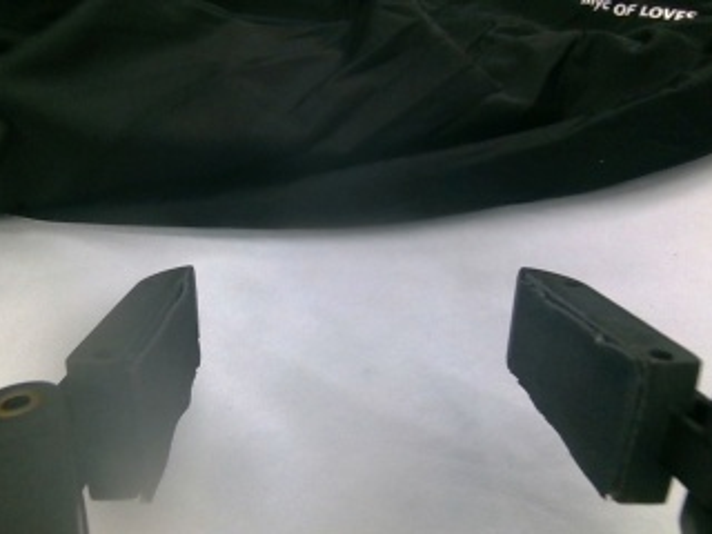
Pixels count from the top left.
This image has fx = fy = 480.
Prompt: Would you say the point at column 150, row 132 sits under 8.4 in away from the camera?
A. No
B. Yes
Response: B.

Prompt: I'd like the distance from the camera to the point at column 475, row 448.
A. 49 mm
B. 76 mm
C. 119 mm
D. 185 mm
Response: C.

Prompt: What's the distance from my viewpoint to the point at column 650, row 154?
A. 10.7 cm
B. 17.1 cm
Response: B.

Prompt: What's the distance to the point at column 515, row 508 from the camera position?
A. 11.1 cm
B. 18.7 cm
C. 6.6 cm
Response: A.

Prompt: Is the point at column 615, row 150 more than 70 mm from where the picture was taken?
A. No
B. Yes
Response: B.

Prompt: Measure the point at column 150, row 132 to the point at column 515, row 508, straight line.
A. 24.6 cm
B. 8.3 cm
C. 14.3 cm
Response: C.

